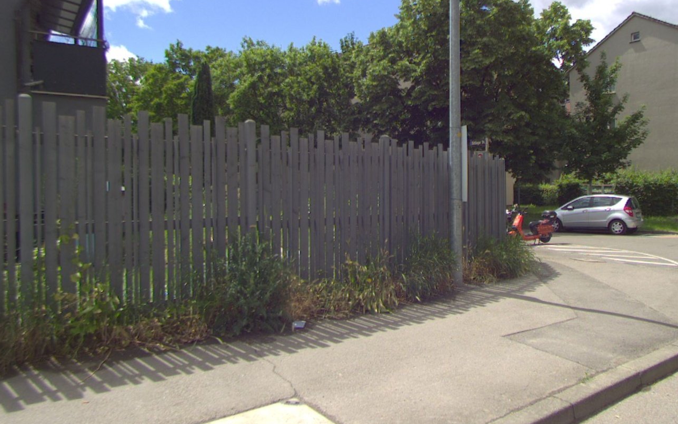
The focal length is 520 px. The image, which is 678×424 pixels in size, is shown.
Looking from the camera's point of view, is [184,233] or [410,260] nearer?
[184,233]

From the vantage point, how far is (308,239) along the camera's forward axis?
565 centimetres

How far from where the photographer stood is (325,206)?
5814mm

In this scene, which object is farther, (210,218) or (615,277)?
(615,277)

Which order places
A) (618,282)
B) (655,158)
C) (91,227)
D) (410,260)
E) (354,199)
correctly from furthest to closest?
1. (655,158)
2. (618,282)
3. (410,260)
4. (354,199)
5. (91,227)

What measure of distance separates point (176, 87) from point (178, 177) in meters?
40.8

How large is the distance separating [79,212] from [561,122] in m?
26.1

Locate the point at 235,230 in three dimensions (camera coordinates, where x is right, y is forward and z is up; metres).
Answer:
(-0.99, 5.09, -0.17)

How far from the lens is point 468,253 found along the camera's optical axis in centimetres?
781

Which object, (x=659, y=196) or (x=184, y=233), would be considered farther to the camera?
(x=659, y=196)

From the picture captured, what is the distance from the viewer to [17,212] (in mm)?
4089

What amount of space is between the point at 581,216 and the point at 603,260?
10945 millimetres

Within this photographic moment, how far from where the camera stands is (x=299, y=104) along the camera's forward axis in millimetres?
32299

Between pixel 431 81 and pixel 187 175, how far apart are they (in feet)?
78.9

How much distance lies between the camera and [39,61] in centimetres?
1010

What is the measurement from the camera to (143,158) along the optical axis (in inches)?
181

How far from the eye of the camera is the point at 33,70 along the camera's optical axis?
10.1 m

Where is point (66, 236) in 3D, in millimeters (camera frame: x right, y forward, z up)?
(-2168, 4275, -183)

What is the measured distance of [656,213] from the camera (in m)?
26.3

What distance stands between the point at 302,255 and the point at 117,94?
5656cm

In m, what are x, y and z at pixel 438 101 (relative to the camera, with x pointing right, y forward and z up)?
(5.00, 25.87, 5.36)

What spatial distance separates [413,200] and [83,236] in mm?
3975

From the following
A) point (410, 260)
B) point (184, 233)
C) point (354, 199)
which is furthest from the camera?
point (410, 260)
